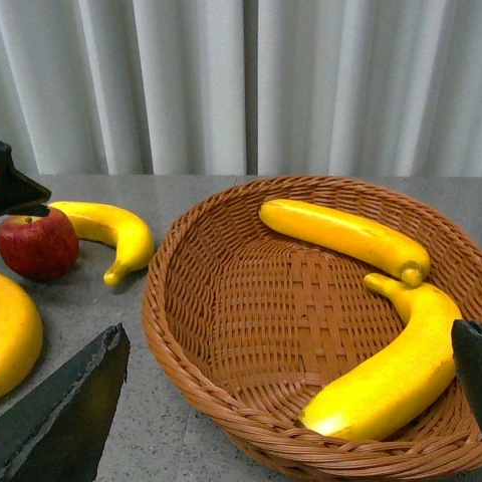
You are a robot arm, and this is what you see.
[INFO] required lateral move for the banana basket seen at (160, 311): Left.
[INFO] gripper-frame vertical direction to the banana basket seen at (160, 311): Down.
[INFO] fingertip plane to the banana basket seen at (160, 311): 12.4cm.
